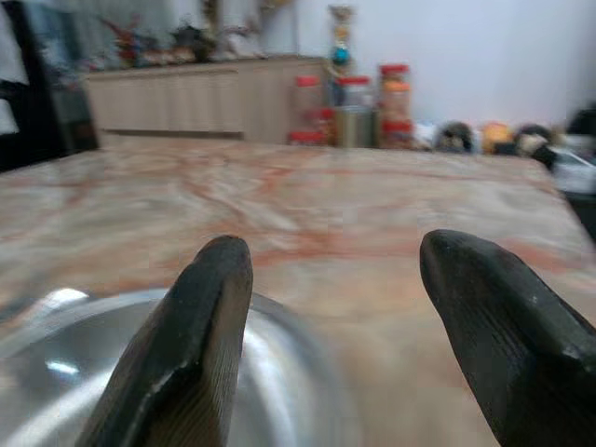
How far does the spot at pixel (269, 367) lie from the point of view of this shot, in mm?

180 millimetres

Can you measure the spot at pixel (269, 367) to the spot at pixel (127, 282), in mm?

190 millimetres

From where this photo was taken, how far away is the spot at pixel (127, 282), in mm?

317 millimetres

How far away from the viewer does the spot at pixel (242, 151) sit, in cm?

75.9 centimetres

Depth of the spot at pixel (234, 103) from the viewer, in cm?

94.2 centimetres

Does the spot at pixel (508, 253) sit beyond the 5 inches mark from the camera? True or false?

False

